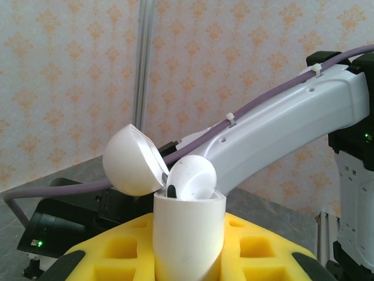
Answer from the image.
depth check: the spot at (203,54) vs the white charging case at pixel (189,235), which is farther
Answer: The spot at (203,54).
depth check: the spot at (89,74) vs the spot at (160,120), which is farther
Answer: The spot at (160,120).
depth check: the spot at (278,199) vs the spot at (333,124), which is farther
Answer: The spot at (278,199).
depth check: the spot at (129,170) vs the spot at (193,81), which is farther
Answer: The spot at (193,81).
Can you measure the white charging case at pixel (189,235) to the spot at (203,54)?
Answer: 0.781 m.
Estimate, in the real 3D scene, the distance from the spot at (129,170) to the spot at (278,199).
Answer: 0.788 m.
